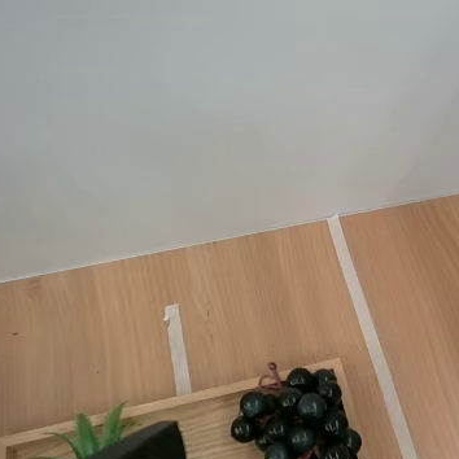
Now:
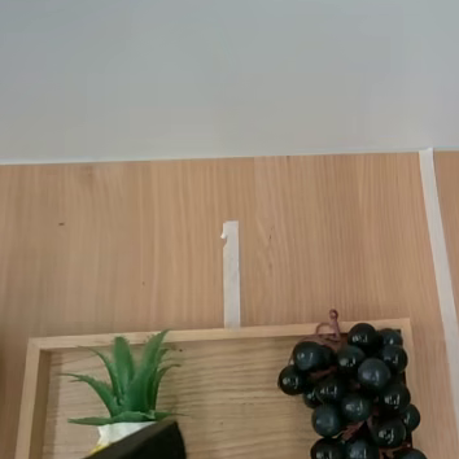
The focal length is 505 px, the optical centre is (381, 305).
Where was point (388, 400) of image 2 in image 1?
[328, 427]
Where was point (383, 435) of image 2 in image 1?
[329, 458]
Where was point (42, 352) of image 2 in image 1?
[8, 449]
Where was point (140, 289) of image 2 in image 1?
[95, 378]
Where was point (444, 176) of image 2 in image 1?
[352, 236]
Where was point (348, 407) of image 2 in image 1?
[294, 440]
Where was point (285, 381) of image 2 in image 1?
[237, 431]
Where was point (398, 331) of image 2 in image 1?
[331, 370]
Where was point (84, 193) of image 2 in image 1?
[34, 304]
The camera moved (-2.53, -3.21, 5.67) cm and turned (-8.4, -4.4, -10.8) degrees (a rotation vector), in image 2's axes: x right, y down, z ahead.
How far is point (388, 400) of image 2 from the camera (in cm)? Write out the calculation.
In image 1: (328, 427)
Lens distortion: small
Without the rotation = (328, 427) rotated by (8.4, 4.4, 10.8) degrees = (353, 343)
Shift in y = 343 - 400 = -57 px
Pixels from centre = 343 - 305 = 38 px
Depth = (focal length · move down - pixels from centre · move ahead) / shift = (505 · (-3.21) - 38 · 5.67) / (-57) = (-1621.05 - 215.46) / (-57) = -1836.51 / (-57) = 32.2 cm
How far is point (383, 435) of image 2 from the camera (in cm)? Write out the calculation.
In image 1: (329, 458)
Lens distortion: small
Without the rotation = (329, 458) rotated by (8.4, 4.4, 10.8) degrees = (349, 371)
Shift in y = 371 - 435 = -64 px
Pixels from centre = 371 - 305 = 66 px
Depth = (focal length · move down - pixels from centre · move ahead) / shift = (505 · (-3.21) - 66 · 5.67) / (-64) = (-1621.05 - 374.22) / (-64) = -1995.27 / (-64) = 31.2 cm
